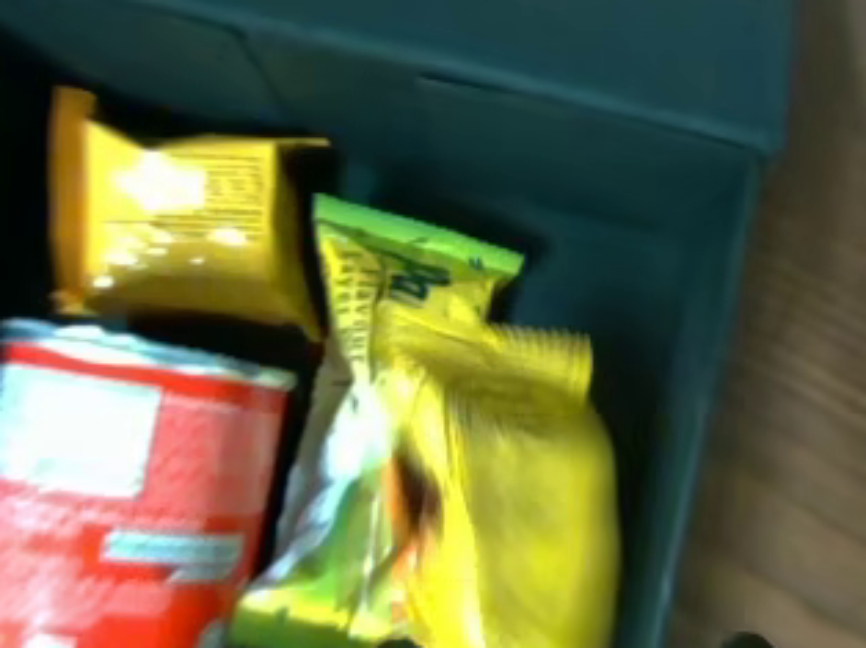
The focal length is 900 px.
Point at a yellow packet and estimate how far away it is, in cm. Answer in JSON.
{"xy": [177, 241], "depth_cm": 23.2}
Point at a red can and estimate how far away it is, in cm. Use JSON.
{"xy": [122, 461], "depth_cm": 19.4}
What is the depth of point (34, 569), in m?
0.189
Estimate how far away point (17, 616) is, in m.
0.188
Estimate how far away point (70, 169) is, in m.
0.231
